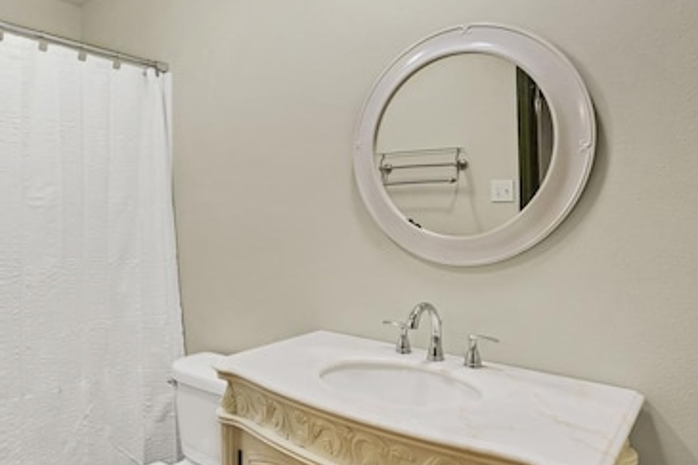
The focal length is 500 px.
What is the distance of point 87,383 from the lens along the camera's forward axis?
6.10 feet

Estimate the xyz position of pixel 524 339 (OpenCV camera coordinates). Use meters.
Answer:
(0.44, 0.27, 1.40)

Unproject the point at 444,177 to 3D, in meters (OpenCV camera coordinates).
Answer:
(0.26, -0.16, 1.49)

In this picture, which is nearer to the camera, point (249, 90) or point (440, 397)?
point (440, 397)

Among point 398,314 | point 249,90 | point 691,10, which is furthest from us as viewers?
point 249,90

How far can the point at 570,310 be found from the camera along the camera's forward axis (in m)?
1.34

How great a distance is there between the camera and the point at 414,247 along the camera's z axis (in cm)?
152

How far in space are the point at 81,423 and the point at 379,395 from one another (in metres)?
1.24

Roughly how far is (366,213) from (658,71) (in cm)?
81

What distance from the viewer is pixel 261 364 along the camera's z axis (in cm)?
131

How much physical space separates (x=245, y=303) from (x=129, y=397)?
640 mm

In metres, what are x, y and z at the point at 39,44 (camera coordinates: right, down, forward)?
(-1.18, -0.71, 1.69)

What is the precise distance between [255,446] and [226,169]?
110 centimetres

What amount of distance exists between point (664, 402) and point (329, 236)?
950 millimetres

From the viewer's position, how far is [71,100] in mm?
1787

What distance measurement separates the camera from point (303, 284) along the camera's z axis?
5.82 feet

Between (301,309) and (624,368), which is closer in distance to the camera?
(624,368)

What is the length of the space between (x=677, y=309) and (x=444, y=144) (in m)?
0.66

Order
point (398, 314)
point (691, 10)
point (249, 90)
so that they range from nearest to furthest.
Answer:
point (691, 10)
point (398, 314)
point (249, 90)

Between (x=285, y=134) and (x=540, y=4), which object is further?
(x=285, y=134)

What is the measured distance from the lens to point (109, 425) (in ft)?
6.35

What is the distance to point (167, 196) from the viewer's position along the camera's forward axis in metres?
2.13

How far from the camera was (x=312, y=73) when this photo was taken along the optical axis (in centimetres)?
171
